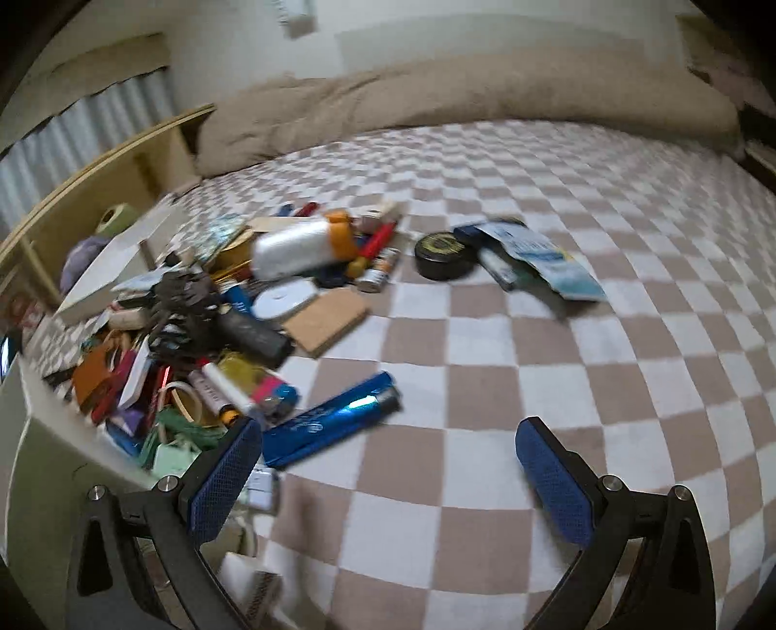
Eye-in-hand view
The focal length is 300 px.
To bring the blue lighter over to the blue packet, does the robot need to move it down or up in the image? up
Going by the image alone, is the blue packet on the right or the left of the blue lighter? right
In the frame, which way do you look from the blue lighter to find the black round tin at (444, 255): down or up? up
What is the depth of the blue lighter relative to the black round tin at (444, 255), as seen from the camera: closer or farther? closer
Check this for me: is the black round tin at (444, 255) narrower than 0.8 inches? (yes/no) no
